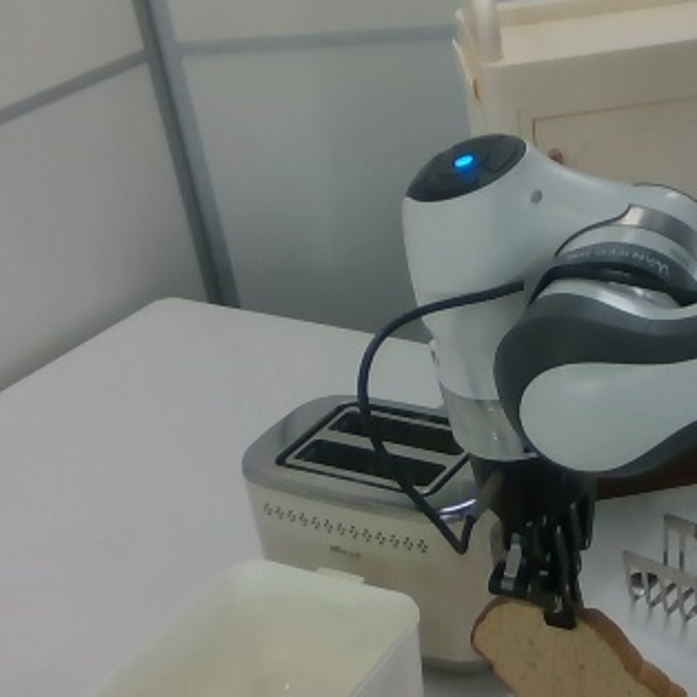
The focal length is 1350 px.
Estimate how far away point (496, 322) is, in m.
0.742
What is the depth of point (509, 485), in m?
0.831
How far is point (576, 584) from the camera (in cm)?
93.7
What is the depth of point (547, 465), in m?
0.822
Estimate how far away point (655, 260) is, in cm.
68.6
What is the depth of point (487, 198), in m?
0.702
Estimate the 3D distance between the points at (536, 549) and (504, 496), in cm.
4.8
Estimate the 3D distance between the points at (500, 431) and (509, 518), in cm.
7.8
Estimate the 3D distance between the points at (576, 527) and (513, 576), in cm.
6.7
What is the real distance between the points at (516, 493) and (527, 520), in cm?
2.2
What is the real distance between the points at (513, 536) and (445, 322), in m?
0.171
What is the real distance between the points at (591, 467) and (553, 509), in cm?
17.4
